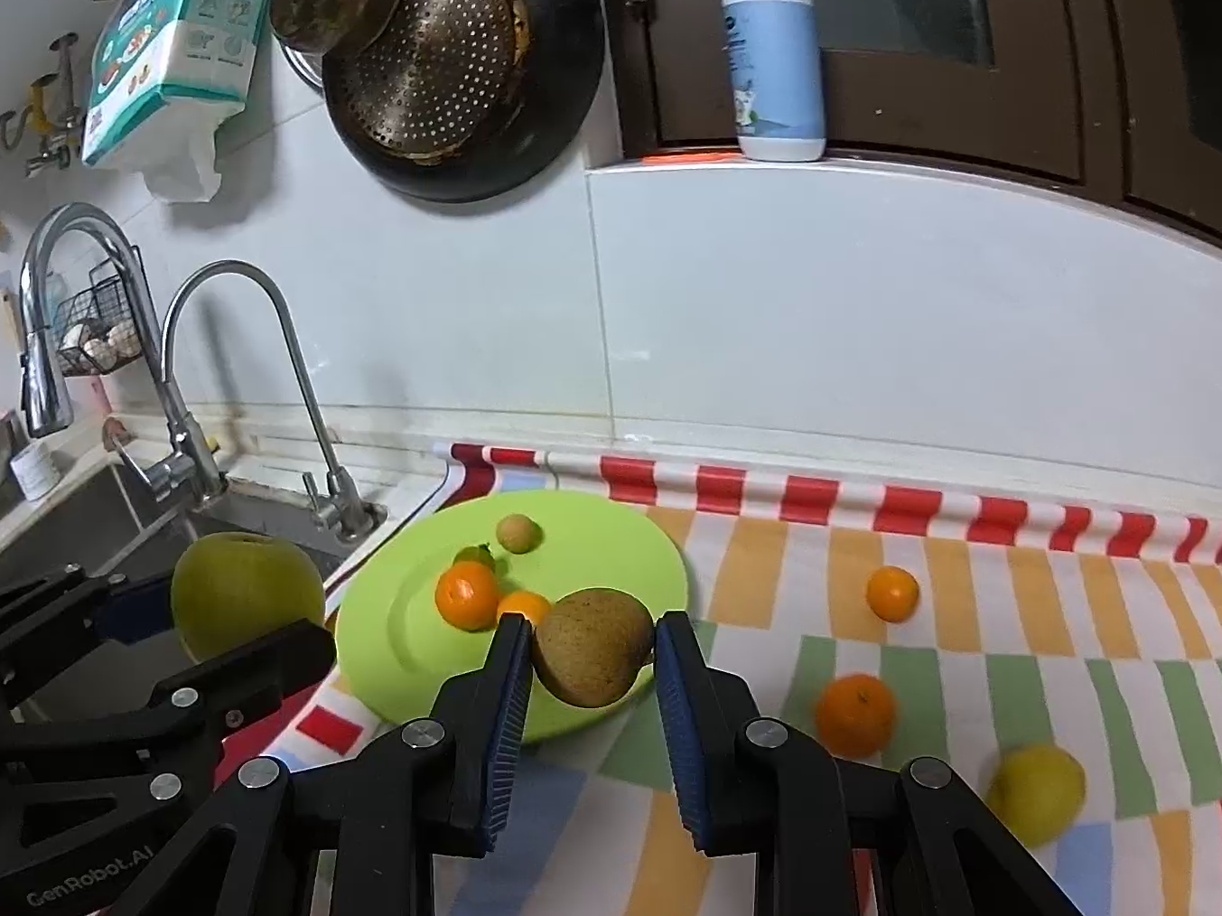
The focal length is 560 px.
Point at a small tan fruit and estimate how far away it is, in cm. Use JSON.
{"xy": [596, 638], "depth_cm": 11.0}
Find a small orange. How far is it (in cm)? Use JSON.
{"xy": [853, 707], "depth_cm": 21.9}
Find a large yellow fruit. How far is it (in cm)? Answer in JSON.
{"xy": [235, 584], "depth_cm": 12.5}
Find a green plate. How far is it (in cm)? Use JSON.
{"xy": [396, 646], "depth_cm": 31.2}
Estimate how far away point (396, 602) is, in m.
0.345
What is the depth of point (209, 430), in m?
0.641
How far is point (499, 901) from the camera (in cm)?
18.5
